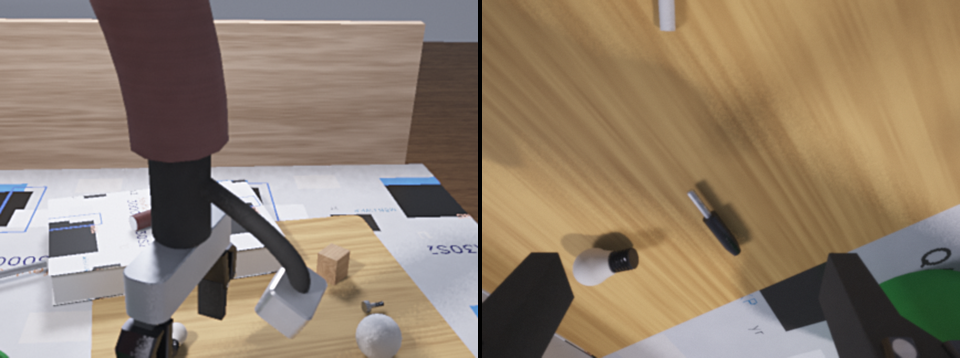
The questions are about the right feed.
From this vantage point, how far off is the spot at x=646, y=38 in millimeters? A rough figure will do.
113 millimeters
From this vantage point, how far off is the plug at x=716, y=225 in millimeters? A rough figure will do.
146 millimeters
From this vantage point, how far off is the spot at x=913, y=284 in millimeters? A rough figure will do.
164 millimeters
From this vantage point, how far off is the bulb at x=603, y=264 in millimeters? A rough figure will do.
152 millimeters
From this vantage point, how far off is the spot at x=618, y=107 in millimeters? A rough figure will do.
127 millimeters
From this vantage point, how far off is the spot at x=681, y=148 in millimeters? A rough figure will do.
135 millimeters
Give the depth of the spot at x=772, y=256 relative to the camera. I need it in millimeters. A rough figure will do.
166 millimeters
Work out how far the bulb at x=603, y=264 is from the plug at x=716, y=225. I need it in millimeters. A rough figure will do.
63 millimeters
